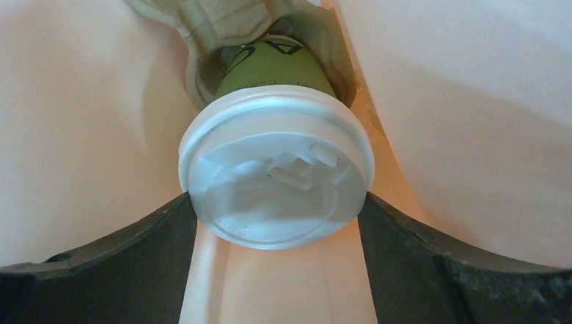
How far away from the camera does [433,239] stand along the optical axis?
9.0 cm

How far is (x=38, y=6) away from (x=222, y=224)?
0.165 metres

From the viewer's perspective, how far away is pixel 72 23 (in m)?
0.187

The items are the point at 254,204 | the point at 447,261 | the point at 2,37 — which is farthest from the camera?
the point at 2,37

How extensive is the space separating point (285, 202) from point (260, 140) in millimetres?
34

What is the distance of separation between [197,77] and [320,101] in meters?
0.134

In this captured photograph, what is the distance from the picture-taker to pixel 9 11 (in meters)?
0.168

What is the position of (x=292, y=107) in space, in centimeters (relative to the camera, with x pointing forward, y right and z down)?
(11.7, 0.2, -2.0)

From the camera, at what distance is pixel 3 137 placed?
0.593 feet

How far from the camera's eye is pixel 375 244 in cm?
12.0

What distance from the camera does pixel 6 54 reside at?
17.2 cm

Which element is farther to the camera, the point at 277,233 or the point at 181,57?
the point at 181,57

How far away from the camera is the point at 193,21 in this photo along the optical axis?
0.656 feet

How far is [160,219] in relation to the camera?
0.348ft

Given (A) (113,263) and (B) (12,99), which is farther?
(B) (12,99)

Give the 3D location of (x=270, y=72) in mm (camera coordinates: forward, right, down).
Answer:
(140, -7, -39)

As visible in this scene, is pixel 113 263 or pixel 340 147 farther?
pixel 340 147

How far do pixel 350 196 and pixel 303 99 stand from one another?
44 millimetres

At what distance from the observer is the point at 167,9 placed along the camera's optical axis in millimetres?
195

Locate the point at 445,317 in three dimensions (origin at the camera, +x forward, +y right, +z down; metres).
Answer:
(0.071, 0.035, 0.035)

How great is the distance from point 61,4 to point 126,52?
1.65 inches

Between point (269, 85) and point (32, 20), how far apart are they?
0.152 meters

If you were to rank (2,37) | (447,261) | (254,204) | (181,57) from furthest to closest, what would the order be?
(181,57), (2,37), (254,204), (447,261)
